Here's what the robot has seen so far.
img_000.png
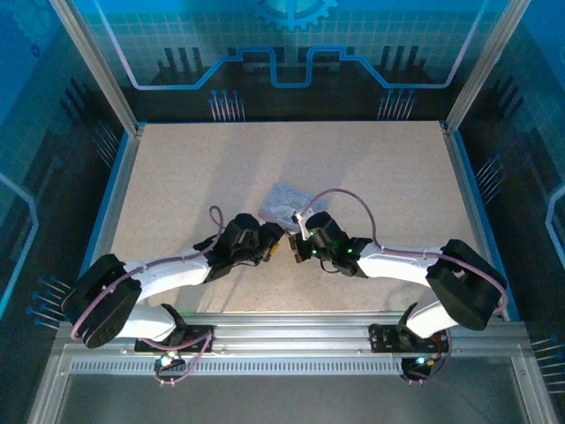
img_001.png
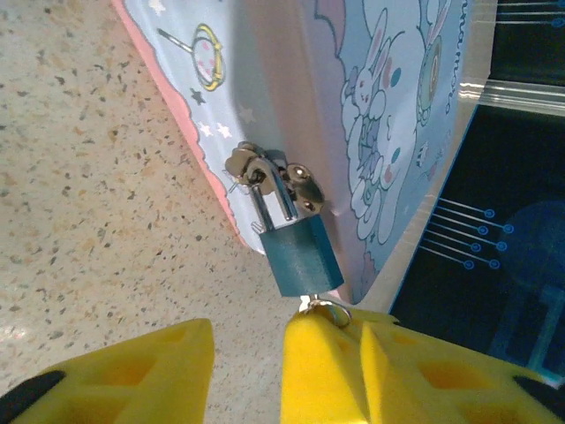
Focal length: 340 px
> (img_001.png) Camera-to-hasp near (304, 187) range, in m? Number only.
0.108
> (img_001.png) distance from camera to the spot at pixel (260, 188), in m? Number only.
0.110
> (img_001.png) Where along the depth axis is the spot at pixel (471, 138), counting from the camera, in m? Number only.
0.730
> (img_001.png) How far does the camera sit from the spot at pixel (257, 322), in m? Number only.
0.249
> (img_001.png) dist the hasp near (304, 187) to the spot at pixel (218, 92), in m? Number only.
0.039
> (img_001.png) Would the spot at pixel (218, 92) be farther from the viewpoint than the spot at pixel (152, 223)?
No.
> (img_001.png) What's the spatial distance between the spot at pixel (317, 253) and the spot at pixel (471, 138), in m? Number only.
0.755
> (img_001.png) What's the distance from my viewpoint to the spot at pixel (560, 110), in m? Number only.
0.653
